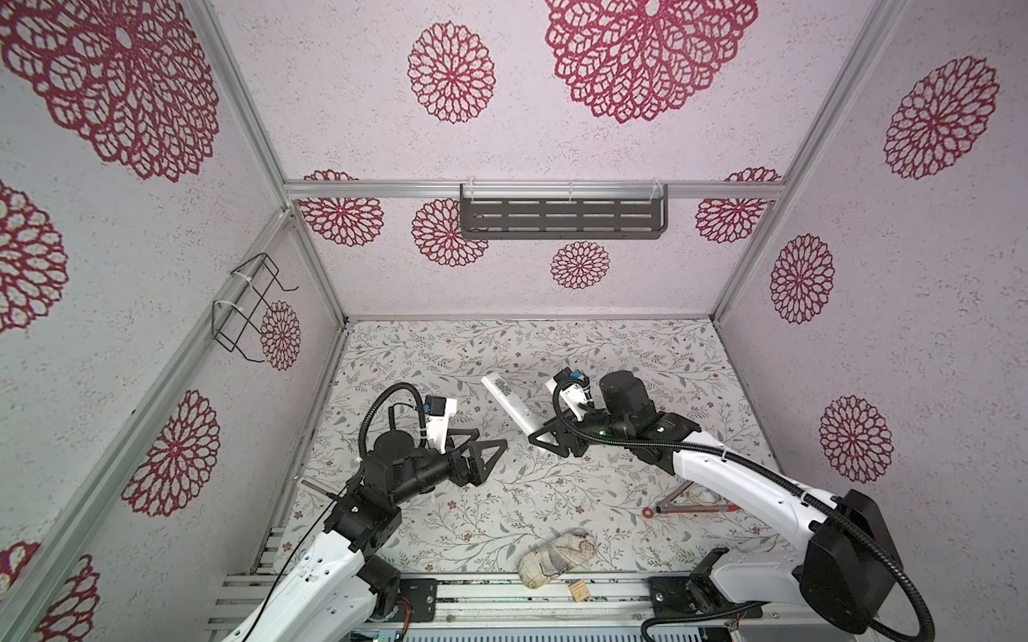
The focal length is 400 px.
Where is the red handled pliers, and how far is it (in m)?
(666, 506), 0.855 m
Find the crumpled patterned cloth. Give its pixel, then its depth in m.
(566, 550), 0.778 m
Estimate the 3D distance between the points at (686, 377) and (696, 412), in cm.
10.9
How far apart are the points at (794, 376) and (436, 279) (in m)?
0.97
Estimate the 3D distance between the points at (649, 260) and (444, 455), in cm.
82.3
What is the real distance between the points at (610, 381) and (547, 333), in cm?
54.1
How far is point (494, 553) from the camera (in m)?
0.81
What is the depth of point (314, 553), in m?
0.51
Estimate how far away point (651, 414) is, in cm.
63.2
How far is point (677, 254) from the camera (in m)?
1.12
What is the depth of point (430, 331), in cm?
120.6
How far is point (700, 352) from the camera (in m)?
1.16
